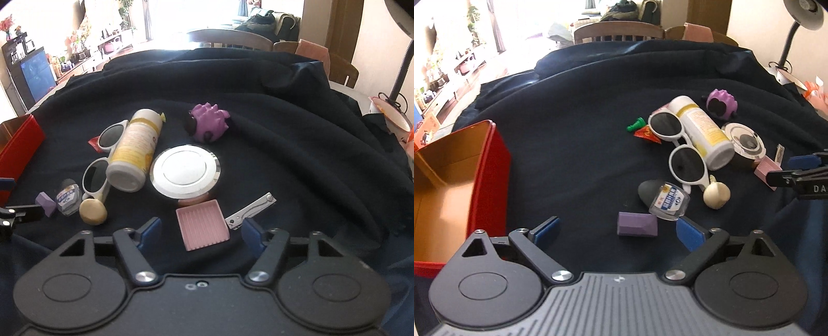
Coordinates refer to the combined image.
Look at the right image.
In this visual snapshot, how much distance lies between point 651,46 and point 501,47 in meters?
4.555

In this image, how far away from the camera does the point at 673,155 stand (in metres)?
0.211

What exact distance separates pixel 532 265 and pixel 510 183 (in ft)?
0.606

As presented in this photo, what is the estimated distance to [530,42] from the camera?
266.6 centimetres

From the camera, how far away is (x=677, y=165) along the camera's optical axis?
0.207 metres

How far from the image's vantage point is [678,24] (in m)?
1.558

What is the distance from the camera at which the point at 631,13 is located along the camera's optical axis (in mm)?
1380

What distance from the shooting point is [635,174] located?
22.0cm

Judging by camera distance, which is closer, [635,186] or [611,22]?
[635,186]

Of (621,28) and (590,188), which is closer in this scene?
(590,188)

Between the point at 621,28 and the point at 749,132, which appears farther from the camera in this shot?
the point at 621,28

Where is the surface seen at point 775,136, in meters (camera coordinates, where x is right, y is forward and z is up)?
(0.277, 0.255, 0.065)

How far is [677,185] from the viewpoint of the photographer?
209mm

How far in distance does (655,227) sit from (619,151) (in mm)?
108

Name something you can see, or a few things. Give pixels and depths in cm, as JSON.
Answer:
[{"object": "purple block", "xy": [638, 224], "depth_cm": 17.0}]

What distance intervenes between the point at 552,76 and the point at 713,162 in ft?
0.891

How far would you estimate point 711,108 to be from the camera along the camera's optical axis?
270 millimetres

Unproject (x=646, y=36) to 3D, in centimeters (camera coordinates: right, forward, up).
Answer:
(14.0, 79.3, 68.4)
